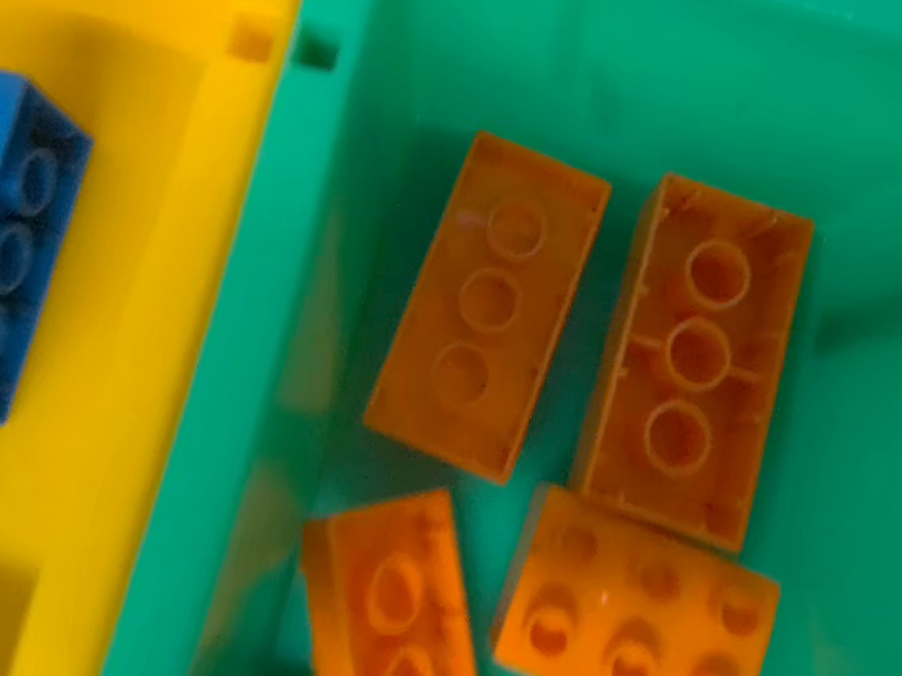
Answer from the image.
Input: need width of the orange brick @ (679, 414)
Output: 0.035m.
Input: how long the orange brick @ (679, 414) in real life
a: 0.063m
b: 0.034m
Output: a
